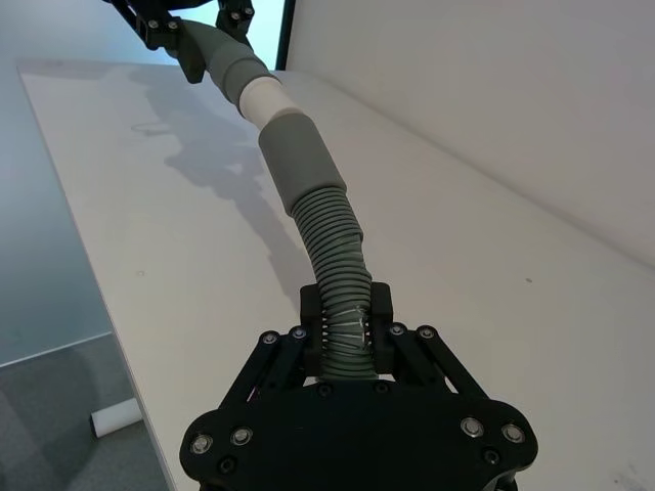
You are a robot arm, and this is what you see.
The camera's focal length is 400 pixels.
Checking: how far is the point at <440, 459> from the point at <49, 359> (centimetres)?
113.2
Estimate depth: the point at <538, 77>. Answer in centimetres.
48.0
The point at <286, 282> and the point at <39, 421>: which is further from the camera?
point at <39, 421>
What is the Euclidean distance between the point at <350, 291> and the point at <538, 77> (centimetres)?
45.7
Can you measure the point at <286, 282> to the point at <498, 267> (centimetres)?
18.6
depth check: the point at <440, 459> vs the point at <350, 291>, which is farther
point at <350, 291>
